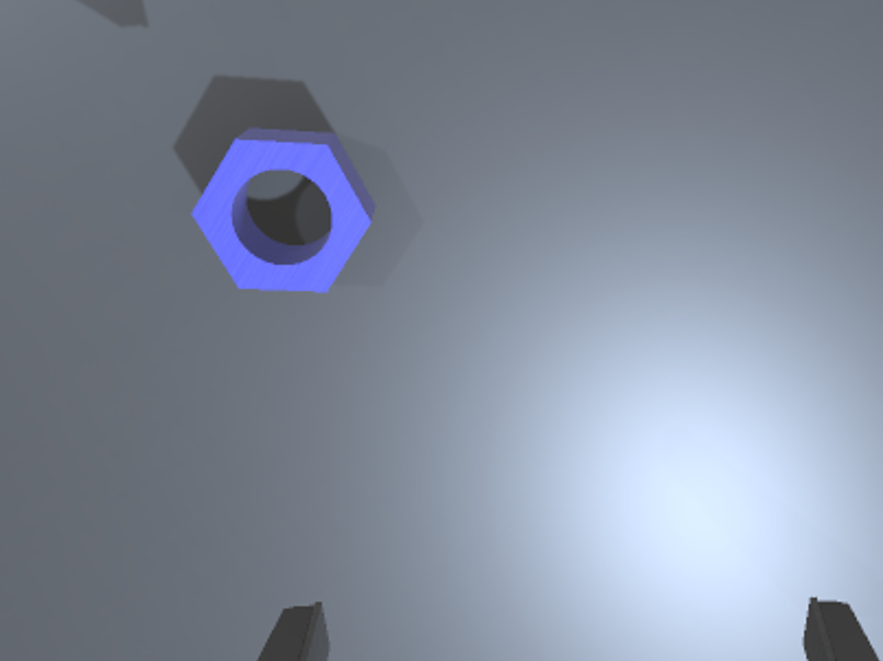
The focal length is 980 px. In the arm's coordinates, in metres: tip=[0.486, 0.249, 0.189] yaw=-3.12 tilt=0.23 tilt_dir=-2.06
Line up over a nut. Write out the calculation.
Nut: at (264, 252)
Where the gripper would land: (507, 330)
Offset right in the picture ≈ -0.053 m
Offset up in the picture ≈ 0.025 m
Picture right, in the arm's axes = (cos(yaw), sin(yaw)) = (cos(-3.12), sin(-3.12)) = (-1.000, -0.022)
Picture up, in the arm's axes = (-sin(yaw), cos(yaw)) = (0.022, -1.000)
Move = offset right * picture right + offset up * picture up = -0.053 * (-1.000, -0.022) + 0.025 * (0.022, -1.000) = (0.054, -0.024) m
New position = tip + move = (0.486, 0.249) + (0.054, -0.024) = (0.540, 0.225) m
Distance to move = sqrt(0.054^2 + (-0.024)^2) = 0.059 m
Lined up to begin with (within 0.02 m)? 0.059 >= 0.02, so no
